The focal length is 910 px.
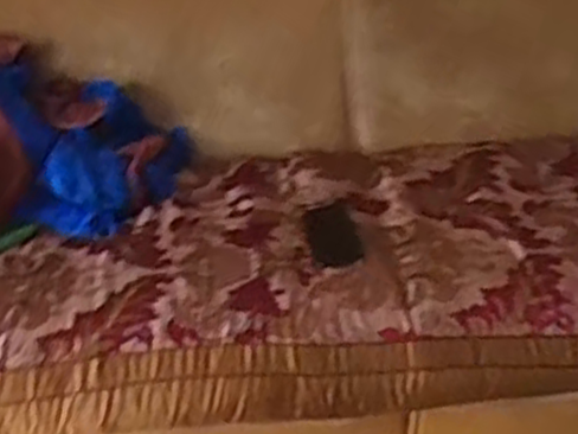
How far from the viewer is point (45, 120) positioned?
5.208 ft

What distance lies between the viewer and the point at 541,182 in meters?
1.591

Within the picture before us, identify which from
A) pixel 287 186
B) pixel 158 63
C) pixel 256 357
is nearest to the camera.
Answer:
pixel 256 357

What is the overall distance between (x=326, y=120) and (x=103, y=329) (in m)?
0.687

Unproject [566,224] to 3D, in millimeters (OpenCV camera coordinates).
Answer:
(448, 12, 1469)

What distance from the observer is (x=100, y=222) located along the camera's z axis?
1.534m

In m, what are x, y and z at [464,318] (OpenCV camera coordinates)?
(0.252, 0.145, 1.311)

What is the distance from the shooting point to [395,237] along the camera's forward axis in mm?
1466

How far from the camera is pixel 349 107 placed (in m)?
1.762

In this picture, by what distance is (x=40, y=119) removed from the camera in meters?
1.586

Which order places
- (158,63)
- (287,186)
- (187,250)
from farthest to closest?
1. (158,63)
2. (287,186)
3. (187,250)

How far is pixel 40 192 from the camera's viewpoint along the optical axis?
150.7 cm

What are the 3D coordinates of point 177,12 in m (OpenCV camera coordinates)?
(-0.220, -0.401, 1.761)

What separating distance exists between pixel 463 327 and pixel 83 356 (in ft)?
1.759

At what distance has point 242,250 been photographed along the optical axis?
4.667 feet

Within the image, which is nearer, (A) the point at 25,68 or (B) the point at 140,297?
(B) the point at 140,297

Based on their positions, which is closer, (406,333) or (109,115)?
(406,333)

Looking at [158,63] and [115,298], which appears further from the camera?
[158,63]

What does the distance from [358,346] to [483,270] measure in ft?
0.790

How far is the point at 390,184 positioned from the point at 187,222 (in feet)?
1.258

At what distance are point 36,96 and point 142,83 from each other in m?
0.324

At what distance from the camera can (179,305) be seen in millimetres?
1313

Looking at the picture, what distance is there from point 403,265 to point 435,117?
412 mm
